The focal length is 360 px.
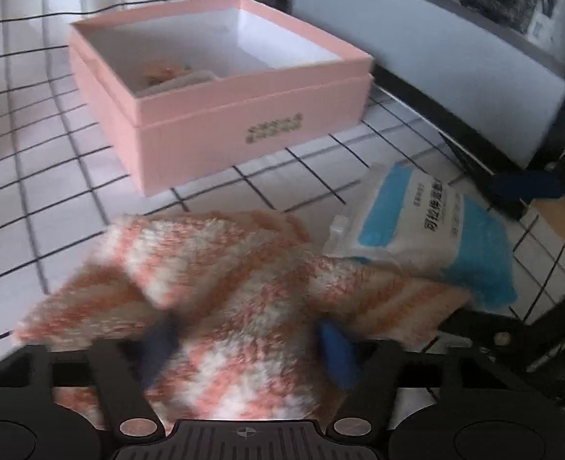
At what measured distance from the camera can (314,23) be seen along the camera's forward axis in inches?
14.62

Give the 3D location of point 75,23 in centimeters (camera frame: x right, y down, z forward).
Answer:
(-18.8, -19.7, 25.9)

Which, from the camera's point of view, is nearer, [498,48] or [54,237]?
[54,237]

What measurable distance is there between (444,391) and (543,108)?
0.256 meters

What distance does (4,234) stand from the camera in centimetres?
17.7

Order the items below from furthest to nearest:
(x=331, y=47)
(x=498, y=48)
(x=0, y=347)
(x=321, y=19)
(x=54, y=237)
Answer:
(x=321, y=19), (x=331, y=47), (x=498, y=48), (x=54, y=237), (x=0, y=347)

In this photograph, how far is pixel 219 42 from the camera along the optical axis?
37.9cm

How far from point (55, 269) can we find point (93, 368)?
0.127m

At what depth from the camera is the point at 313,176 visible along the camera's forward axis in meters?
0.257

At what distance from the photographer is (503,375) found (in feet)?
0.243

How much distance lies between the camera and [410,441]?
0.055 meters

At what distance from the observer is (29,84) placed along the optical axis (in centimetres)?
28.7

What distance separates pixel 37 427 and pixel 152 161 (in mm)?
179

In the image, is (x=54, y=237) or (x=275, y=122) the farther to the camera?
(x=275, y=122)

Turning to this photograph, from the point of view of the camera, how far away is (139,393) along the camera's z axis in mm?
68

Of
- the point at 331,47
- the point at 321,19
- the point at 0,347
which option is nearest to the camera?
the point at 0,347

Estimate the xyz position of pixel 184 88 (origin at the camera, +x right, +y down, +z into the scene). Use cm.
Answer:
(-5.4, -8.0, 18.8)

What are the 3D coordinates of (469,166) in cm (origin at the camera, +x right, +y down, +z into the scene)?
(16.6, -5.6, 28.8)

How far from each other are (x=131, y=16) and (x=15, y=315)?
0.299m

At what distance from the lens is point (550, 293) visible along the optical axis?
22.0cm

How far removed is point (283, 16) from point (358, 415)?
360 millimetres

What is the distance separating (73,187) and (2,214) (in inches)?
2.13

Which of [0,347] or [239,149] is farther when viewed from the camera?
[239,149]
